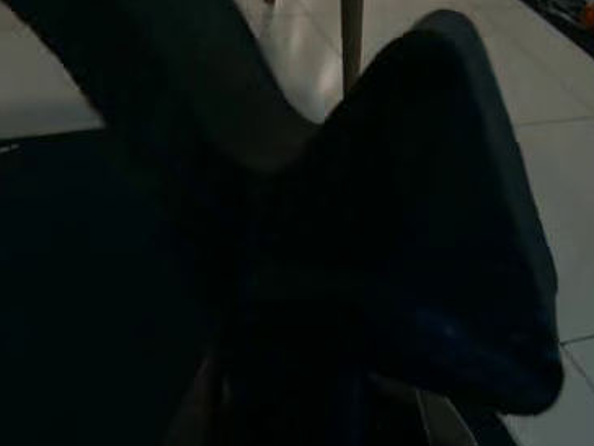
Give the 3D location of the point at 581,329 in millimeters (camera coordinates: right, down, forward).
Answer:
(478, 179, 1165)

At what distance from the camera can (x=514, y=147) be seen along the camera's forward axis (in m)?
0.071

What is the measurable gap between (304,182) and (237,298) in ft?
0.066

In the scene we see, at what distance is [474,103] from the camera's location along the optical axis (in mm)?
65

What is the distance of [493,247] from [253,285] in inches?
1.21

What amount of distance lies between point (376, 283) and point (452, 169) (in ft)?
0.054

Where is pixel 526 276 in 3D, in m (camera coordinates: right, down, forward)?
(0.023, 0.005, 0.070)

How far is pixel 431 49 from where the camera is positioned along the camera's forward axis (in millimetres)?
65

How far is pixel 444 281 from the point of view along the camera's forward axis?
7.3 centimetres

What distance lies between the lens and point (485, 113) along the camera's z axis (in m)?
0.066

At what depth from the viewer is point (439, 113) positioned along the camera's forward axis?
66 mm

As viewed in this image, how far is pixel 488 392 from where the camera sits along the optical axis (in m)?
0.077

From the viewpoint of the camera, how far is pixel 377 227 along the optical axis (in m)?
0.074

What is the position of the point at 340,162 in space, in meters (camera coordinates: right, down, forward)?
(0.005, -0.007, 0.073)

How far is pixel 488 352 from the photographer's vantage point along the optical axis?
73 mm
